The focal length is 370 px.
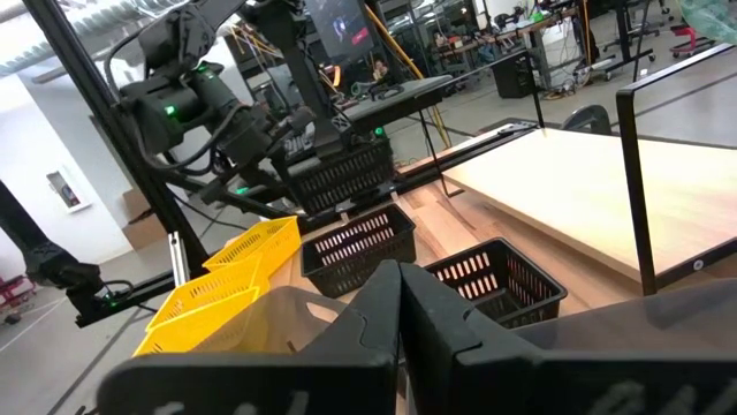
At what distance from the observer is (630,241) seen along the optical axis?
307 mm

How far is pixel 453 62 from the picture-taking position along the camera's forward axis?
3812 mm

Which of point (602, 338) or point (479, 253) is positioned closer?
point (602, 338)

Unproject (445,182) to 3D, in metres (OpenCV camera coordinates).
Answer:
(0.154, -0.053, 0.723)

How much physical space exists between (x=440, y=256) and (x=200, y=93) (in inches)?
14.10

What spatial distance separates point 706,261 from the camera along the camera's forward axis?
268 millimetres

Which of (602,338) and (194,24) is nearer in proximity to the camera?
(602,338)

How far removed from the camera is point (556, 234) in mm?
364

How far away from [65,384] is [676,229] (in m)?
3.121

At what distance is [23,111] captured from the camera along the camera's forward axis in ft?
12.931

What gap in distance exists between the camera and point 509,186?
1.624ft

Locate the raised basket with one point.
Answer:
[340, 173]

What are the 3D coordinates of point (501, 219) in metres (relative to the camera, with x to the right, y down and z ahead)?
(0.186, 0.013, 0.508)

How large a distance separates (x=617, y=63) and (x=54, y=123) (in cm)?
581.1

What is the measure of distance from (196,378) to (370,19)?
1.154 meters

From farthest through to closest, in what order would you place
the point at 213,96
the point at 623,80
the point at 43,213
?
the point at 43,213 > the point at 623,80 > the point at 213,96

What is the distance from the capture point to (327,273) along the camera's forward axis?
467mm

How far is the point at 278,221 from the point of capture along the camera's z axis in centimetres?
72.2
